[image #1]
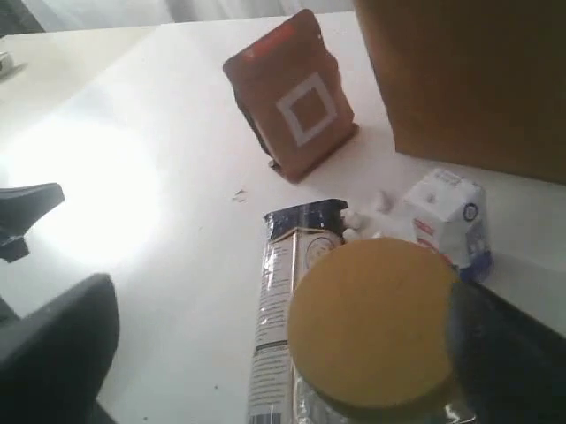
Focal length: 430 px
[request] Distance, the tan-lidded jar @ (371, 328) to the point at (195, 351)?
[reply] Around 0.277 m.
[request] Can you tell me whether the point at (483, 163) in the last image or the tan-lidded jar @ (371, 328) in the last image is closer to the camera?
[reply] The tan-lidded jar @ (371, 328) in the last image is in front.
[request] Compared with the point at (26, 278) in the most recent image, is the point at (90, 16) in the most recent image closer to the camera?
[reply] no
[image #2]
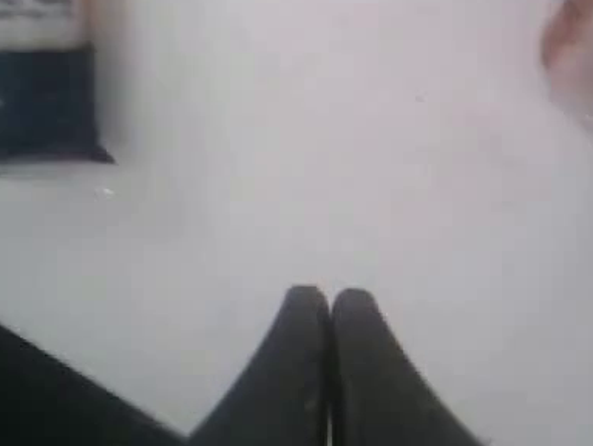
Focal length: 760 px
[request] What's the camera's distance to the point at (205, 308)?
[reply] Its depth is about 0.260 m.
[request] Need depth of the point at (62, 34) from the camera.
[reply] I'd estimate 0.224 m.
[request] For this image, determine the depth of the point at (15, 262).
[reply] It's roughly 0.262 m from the lens.
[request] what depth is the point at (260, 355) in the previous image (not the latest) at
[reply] The point at (260, 355) in the previous image (not the latest) sits about 0.381 m away.
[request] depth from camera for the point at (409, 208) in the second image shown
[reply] I'd estimate 0.245 m.
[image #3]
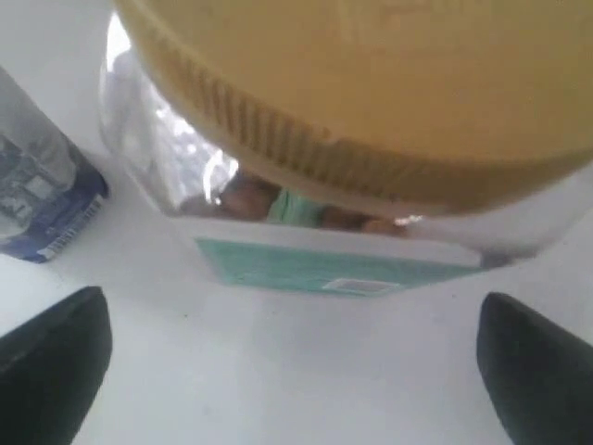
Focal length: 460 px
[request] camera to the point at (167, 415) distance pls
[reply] The point at (167, 415) sits about 0.183 m away.
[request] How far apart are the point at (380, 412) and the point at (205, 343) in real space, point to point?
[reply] Just about 0.079 m.
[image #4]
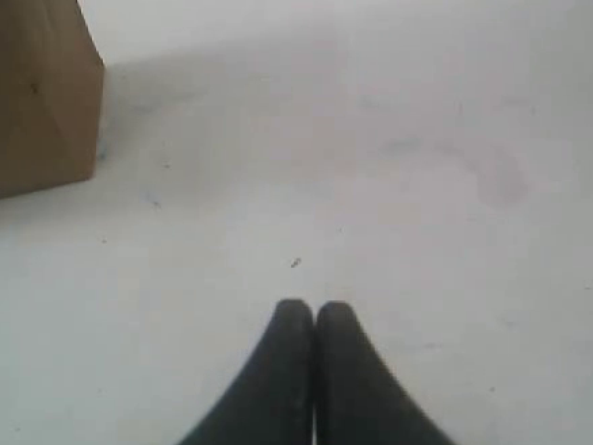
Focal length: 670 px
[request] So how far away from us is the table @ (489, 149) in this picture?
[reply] It's roughly 0.397 m from the lens.
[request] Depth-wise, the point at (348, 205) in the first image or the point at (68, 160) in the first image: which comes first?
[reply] The point at (348, 205) in the first image is closer to the camera.
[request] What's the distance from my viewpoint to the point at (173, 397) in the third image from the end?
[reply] Looks like 0.268 m.
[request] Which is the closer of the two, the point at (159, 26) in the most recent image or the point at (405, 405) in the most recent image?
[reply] That's the point at (405, 405) in the most recent image.
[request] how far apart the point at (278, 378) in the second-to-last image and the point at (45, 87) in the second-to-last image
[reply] About 0.169 m apart.
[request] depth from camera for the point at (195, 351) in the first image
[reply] It's 0.439 m away.
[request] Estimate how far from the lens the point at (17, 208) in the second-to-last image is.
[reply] The point at (17, 208) in the second-to-last image sits about 0.148 m away.
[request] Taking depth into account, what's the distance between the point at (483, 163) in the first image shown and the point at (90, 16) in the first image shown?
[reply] About 1.833 m apart.
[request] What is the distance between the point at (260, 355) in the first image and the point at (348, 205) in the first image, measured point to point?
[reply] 0.191 m or so.
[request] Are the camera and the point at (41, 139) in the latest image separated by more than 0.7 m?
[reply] no
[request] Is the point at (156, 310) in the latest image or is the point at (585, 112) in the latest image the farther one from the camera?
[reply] I think the point at (585, 112) in the latest image.
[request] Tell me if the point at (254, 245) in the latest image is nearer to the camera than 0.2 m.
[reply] no
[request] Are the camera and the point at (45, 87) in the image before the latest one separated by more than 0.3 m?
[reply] no
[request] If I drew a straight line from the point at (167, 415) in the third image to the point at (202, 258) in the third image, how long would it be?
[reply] approx 0.063 m
